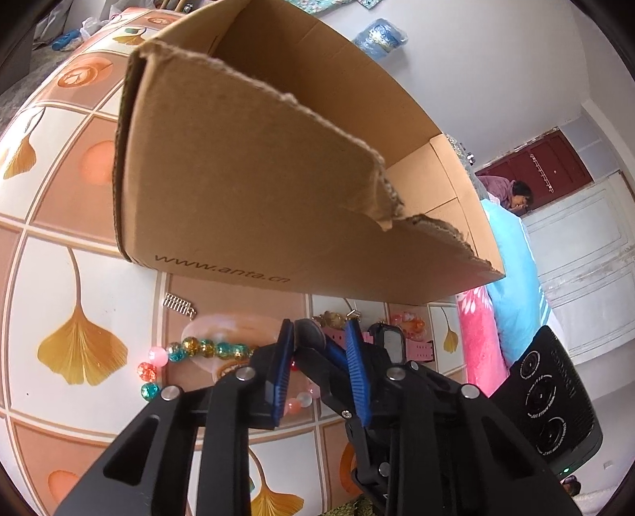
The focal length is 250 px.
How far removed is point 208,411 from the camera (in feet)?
0.18

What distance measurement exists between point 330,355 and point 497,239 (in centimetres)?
56.5

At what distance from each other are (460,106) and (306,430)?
276.8 centimetres

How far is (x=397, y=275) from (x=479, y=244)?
16.3 centimetres

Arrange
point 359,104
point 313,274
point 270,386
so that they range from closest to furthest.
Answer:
point 270,386, point 313,274, point 359,104

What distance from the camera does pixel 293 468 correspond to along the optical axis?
4.73 inches

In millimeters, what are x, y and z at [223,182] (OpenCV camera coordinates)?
(-26, -21, 63)

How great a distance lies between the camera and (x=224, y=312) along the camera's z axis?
0.14 meters

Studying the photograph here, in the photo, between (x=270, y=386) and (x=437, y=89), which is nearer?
(x=270, y=386)

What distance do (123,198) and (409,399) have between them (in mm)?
112

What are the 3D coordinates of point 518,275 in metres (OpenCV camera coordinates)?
(0.477, 0.034, 0.442)

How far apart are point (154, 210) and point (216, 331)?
0.09 m

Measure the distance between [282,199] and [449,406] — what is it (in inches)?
3.34

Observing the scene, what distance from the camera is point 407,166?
34.7cm

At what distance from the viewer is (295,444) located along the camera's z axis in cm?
13.0

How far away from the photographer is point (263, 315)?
15.6 centimetres

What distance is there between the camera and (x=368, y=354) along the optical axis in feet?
0.30

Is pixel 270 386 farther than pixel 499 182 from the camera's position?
No

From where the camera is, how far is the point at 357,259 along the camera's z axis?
125 mm

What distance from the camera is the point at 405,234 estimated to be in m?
0.10

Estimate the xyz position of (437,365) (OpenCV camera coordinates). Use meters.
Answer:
(0.162, 0.142, 0.281)

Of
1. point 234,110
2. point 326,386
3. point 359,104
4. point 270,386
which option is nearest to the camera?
point 234,110

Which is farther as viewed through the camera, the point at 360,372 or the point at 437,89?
the point at 437,89
